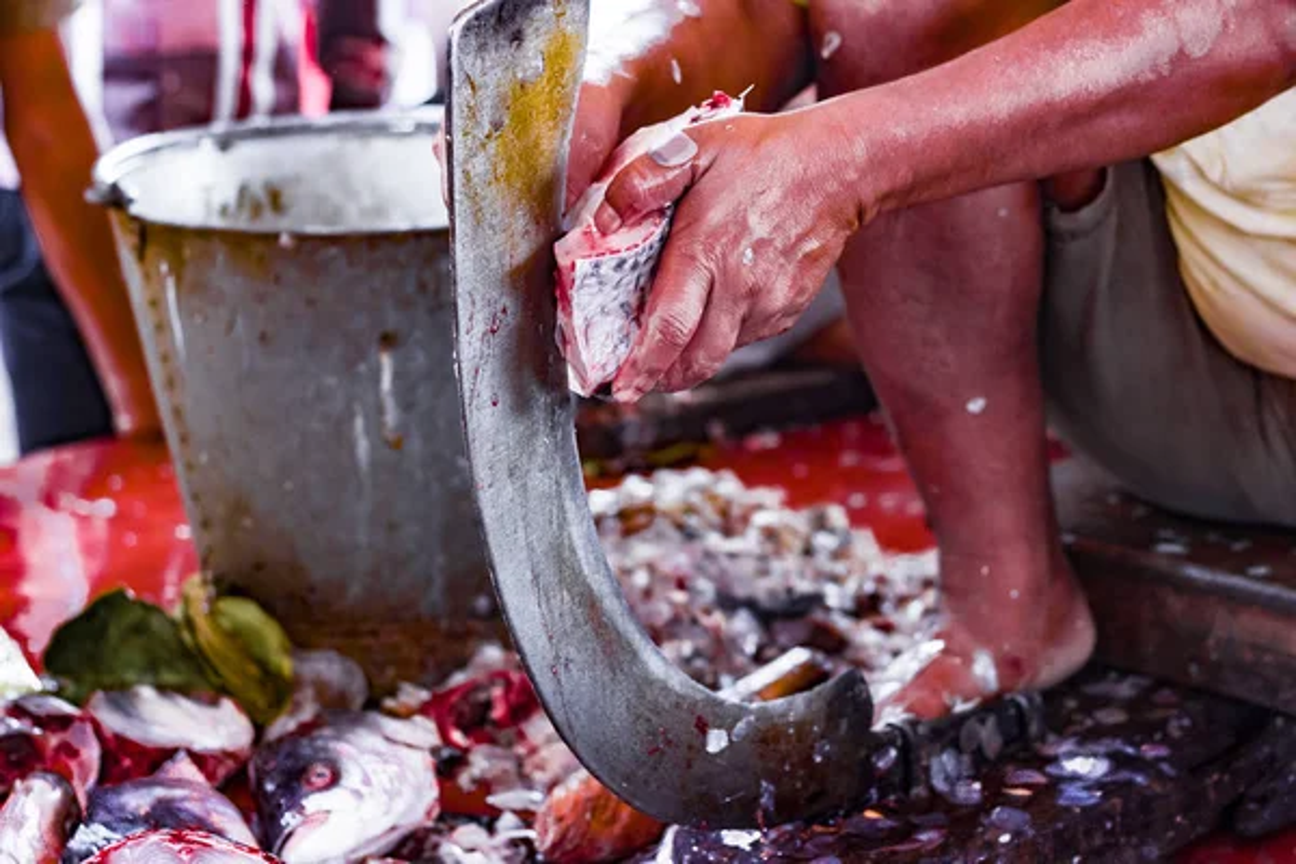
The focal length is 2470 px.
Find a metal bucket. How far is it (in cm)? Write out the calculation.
Position in the image: (314, 374)
Endpoints: (236, 128), (400, 677)
Apparent size = sqrt((400 - 236)**2 + (677 - 128)**2) = 573 px
Actual size ~ 29.0 cm
Depth = focal length * actual size / apparent size = 2470 * 29.0 / 573 = 125.0 cm
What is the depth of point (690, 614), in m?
1.27
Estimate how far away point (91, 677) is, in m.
1.18
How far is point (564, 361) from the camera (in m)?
0.95
